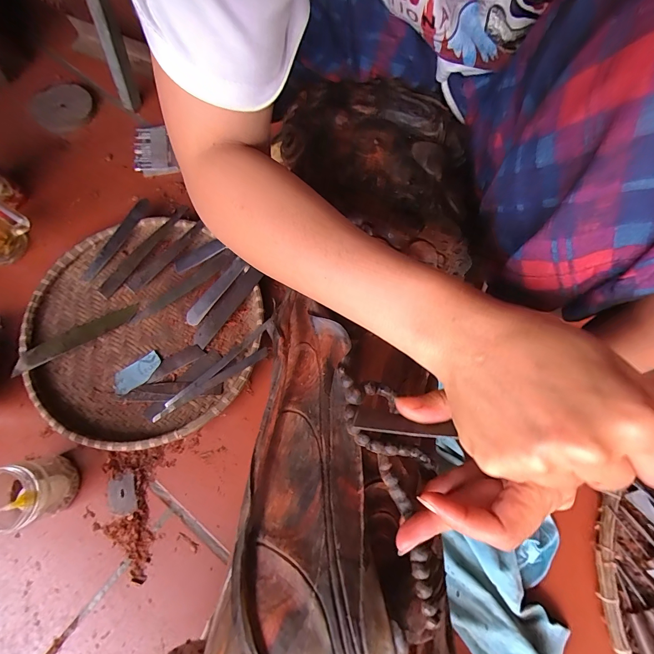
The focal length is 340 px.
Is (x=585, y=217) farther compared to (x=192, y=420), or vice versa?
(x=192, y=420)

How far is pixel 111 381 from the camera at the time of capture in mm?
492

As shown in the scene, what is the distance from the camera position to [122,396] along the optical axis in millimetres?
480

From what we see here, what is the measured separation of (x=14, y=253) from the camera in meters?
0.54

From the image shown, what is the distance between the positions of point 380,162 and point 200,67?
16.2 centimetres

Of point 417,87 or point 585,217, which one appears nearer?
point 585,217

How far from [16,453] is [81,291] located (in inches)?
9.53

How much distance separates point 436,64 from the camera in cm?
33.1

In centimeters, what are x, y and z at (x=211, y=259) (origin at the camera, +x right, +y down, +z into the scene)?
(-17.8, -10.4, 52.5)

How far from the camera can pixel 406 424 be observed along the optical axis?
0.645ft

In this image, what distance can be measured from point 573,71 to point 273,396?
24.0 cm

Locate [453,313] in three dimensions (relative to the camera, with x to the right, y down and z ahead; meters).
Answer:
(0.067, -0.007, 0.178)

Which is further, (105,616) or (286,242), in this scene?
(105,616)

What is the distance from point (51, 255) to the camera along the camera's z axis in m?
0.57

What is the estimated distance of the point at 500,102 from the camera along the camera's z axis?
0.26 meters

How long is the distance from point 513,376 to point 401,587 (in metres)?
0.14

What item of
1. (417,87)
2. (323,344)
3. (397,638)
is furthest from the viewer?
(417,87)

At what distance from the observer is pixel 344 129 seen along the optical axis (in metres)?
0.32

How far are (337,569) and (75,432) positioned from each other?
0.43 metres

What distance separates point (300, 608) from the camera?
0.598ft

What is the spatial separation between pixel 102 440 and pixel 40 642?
0.810 ft

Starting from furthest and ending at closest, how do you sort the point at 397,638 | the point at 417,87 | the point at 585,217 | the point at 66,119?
the point at 66,119
the point at 417,87
the point at 397,638
the point at 585,217

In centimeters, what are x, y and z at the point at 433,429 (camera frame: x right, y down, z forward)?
(6.0, 5.8, 19.1)
